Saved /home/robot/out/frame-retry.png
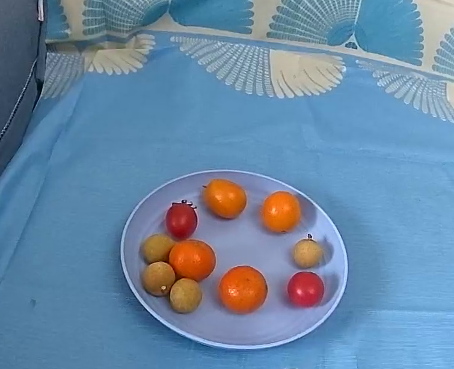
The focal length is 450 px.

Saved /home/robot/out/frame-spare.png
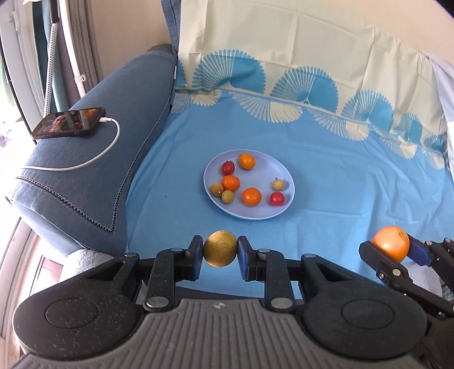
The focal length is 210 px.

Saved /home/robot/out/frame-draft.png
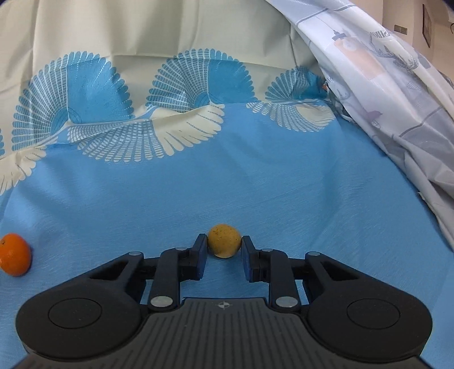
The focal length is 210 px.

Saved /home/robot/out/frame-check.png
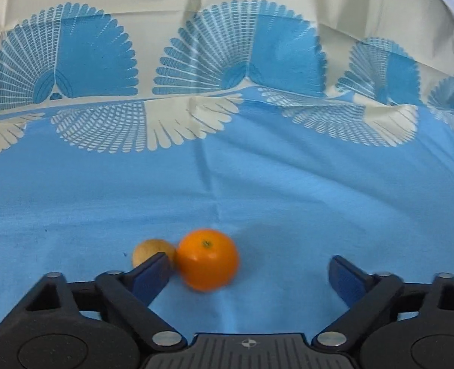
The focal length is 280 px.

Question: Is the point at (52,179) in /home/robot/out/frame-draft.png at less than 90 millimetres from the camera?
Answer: Nope.

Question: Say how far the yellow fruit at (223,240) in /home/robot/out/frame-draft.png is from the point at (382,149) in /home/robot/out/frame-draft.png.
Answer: Roughly 389 millimetres.

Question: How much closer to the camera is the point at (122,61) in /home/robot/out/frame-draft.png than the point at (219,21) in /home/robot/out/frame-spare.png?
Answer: 259 millimetres.

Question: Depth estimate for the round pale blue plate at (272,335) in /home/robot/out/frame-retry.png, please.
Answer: Roughly 340 millimetres.

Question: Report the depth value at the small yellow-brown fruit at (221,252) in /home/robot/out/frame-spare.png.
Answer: Roughly 125 millimetres.

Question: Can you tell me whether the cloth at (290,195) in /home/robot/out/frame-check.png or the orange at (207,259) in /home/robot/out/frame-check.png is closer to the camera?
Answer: The orange.

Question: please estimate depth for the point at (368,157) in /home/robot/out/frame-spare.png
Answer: Roughly 572 millimetres.

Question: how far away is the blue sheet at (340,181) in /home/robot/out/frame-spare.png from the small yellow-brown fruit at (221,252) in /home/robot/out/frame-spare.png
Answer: Roughly 494 millimetres.

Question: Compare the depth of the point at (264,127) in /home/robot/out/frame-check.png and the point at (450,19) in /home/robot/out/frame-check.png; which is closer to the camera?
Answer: The point at (264,127) in /home/robot/out/frame-check.png.

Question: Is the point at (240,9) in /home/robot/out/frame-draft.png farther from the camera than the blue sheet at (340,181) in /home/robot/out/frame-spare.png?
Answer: Nope.

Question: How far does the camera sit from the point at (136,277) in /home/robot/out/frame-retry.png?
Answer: Roughly 357 millimetres.

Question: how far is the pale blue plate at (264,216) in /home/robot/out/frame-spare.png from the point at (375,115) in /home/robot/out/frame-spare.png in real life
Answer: Roughly 717 millimetres.

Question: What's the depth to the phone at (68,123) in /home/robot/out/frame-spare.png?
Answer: Roughly 303 millimetres.

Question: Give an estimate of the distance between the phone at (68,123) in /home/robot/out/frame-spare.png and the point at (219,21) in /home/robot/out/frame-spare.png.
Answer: Roughly 572 millimetres.

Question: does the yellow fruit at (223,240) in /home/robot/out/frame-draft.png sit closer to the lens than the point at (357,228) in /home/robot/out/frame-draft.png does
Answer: Yep.

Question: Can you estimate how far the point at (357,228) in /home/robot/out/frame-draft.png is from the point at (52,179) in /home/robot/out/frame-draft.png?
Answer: Roughly 344 millimetres.

